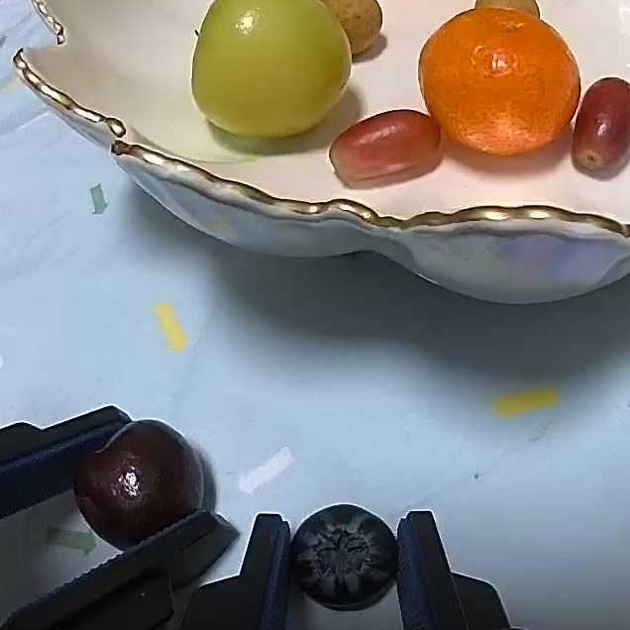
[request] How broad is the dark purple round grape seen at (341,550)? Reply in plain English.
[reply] My estimate is 21 mm.
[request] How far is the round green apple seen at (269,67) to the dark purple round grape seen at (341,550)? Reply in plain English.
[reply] Approximately 119 mm.
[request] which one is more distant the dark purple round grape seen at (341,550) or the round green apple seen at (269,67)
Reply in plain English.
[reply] The round green apple, by depth.
